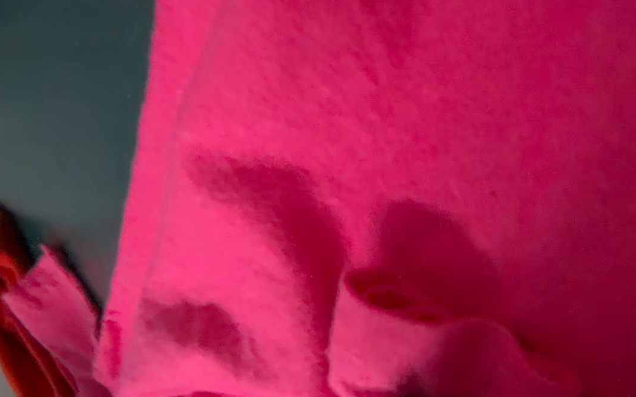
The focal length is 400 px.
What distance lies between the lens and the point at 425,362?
0.075m

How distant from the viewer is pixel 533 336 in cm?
7.1

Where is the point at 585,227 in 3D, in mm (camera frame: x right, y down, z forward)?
(45, 5, 61)

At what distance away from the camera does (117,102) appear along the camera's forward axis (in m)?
0.184

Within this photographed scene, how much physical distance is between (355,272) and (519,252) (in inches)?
1.44

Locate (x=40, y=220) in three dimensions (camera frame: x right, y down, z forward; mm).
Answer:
(-200, 16, 342)

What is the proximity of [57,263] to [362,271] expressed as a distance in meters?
0.303

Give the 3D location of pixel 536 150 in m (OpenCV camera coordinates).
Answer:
(0.037, -0.008, 0.063)

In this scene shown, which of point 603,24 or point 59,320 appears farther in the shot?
point 59,320

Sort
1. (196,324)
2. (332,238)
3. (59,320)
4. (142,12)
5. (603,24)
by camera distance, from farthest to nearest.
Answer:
1. (59,320)
2. (142,12)
3. (196,324)
4. (332,238)
5. (603,24)

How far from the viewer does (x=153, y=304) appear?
5.44 inches

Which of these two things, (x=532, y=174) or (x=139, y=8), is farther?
(x=139, y=8)

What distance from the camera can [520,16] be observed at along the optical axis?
0.059 metres

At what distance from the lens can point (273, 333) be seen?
11.1cm

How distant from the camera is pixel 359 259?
0.093 meters

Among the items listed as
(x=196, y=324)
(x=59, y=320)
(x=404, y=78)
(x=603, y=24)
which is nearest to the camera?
(x=603, y=24)

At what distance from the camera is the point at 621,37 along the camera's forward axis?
0.168 ft

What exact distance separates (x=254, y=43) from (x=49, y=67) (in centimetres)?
19.1

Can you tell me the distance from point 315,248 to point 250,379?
0.048 metres

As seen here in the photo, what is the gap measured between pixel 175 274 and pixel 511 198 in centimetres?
9.8

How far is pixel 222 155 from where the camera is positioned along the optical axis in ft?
0.324

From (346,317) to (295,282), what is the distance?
1.8 cm

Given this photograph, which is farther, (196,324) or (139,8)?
(139,8)
